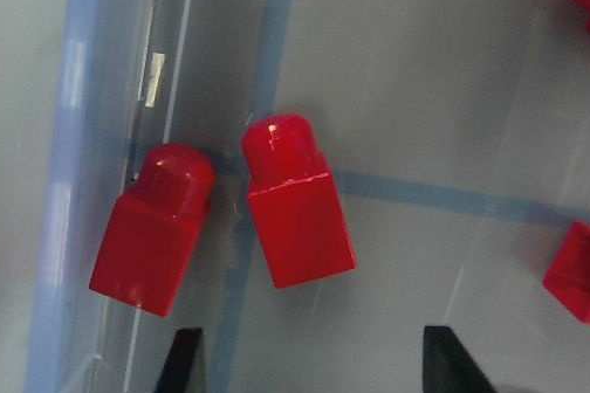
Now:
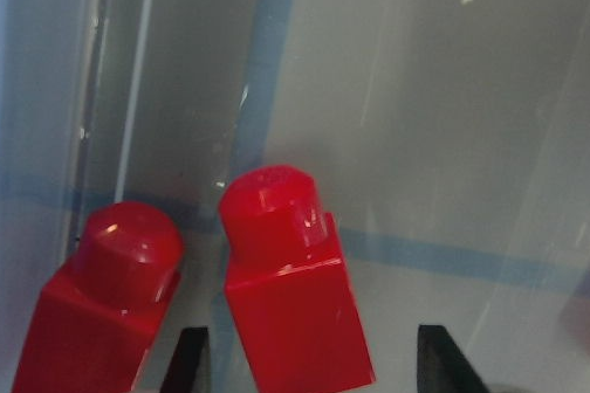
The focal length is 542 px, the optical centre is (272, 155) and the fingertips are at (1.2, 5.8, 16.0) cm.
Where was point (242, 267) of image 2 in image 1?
[258, 182]
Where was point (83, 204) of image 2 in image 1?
[137, 153]
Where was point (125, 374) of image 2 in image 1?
[175, 265]
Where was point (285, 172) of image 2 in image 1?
[287, 115]
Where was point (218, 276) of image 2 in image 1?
[238, 207]
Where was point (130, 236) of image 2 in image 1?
[179, 163]
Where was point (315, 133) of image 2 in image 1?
[311, 96]
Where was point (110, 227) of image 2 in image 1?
[164, 158]
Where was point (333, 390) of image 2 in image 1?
[324, 274]
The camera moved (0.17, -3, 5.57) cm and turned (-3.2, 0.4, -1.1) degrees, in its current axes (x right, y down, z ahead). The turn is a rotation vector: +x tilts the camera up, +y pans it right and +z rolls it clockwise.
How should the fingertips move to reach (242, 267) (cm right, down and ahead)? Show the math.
Same point in image 1: (258, 182)
Lens distortion: small
Corrected for the turn = (258, 182) rotated by (3.2, -0.4, 1.1) degrees = (254, 151)
Disparity in y = 151 - 267 = -116 px
Pixels from centre = 151 - 155 = -4 px
Depth = (focal length · move down - pixels from centre · move ahead) / disparity = (542 · (-3) - (-4) · 5.57) / (-116) = (-1626 - (-22.28)) / (-116) = -1603.72 / (-116) = 13.8 cm
Right of the camera = (x - centre x) · depth / focal length = (242 - 272) · 13.8 / 542 = -0.8 cm
Down from the camera = (y - centre y) · depth / focal length = (267 - 155) · 13.8 / 542 = 2.9 cm
From the fingertips = (right, down, depth) - fingertips = (-0.8, 2.9, 13.8) - (1.2, 5.8, 16.0) = (-2.0, -2.9, -2.2) cm
Would the fingertips close on that exact spot? no
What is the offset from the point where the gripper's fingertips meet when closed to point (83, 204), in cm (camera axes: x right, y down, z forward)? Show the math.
Same point in image 1: (137, 153)
Lens distortion: small
Corrected for the turn = (137, 153) rotated by (3.2, -0.4, 1.1) degrees = (133, 120)
Disparity in y = 120 - 204 = -84 px
Pixels from centre = 120 - 155 = -35 px
Depth = (focal length · move down - pixels from centre · move ahead) / disparity = (542 · (-3) - (-35) · 5.57) / (-84) = (-1626 - (-194.95)) / (-84) = -1431.05 / (-84) = 17.0 cm
Right of the camera = (x - centre x) · depth / focal length = (83 - 272) · 17.0 / 542 = -5.9 cm
Down from the camera = (y - centre y) · depth / focal length = (204 - 155) · 17.0 / 542 = 1.5 cm
From the fingertips = (right, down, depth) - fingertips = (-5.9, 1.5, 17.0) - (1.2, 5.8, 16.0) = (-7.1, -4.3, 1.0) cm
Would the fingertips close on that exact spot? no
